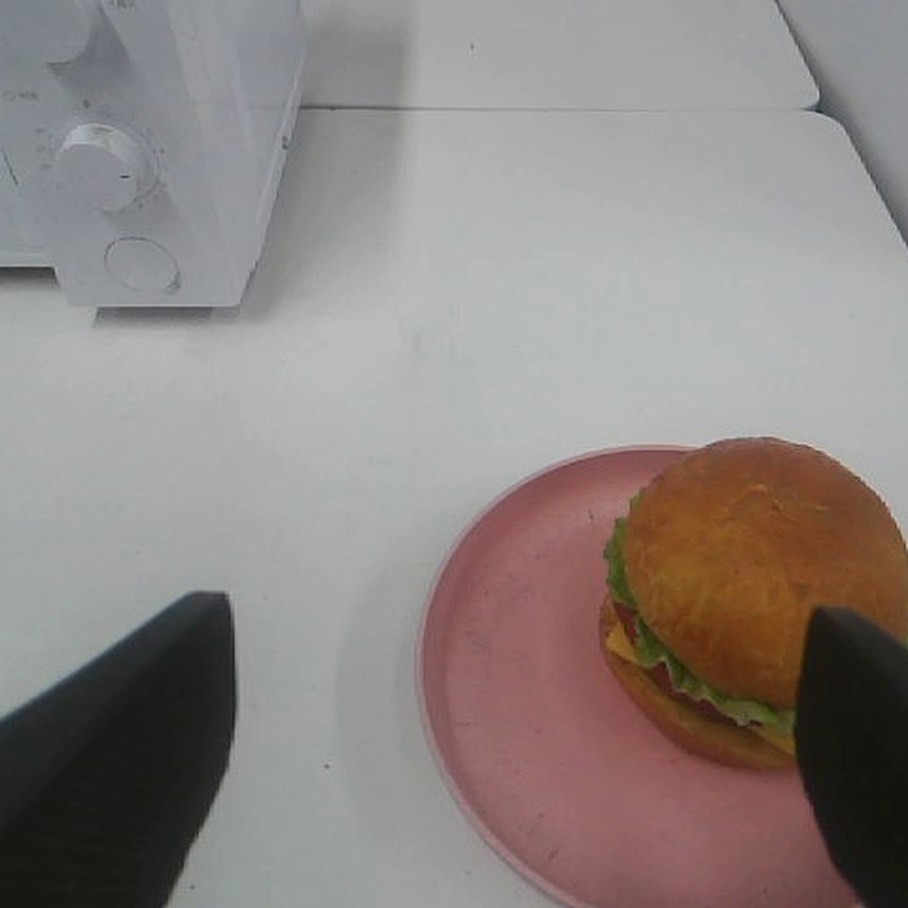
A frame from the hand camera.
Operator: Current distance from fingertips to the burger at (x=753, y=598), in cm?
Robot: Close to 20.3 cm.
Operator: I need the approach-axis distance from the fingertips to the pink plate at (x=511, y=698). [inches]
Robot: 8.2 in in the pointing direction.
